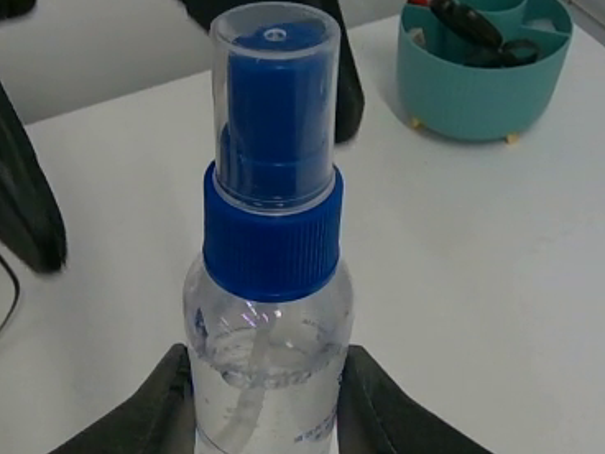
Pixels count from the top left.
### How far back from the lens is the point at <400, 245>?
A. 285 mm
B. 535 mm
B

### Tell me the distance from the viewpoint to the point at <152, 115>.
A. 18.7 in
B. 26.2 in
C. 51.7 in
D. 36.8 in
B

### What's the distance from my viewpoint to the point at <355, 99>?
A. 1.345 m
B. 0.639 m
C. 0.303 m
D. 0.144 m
D

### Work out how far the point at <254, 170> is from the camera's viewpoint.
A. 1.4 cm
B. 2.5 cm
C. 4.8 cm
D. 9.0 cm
D

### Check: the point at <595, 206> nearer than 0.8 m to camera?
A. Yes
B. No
A

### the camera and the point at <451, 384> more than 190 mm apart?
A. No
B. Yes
B

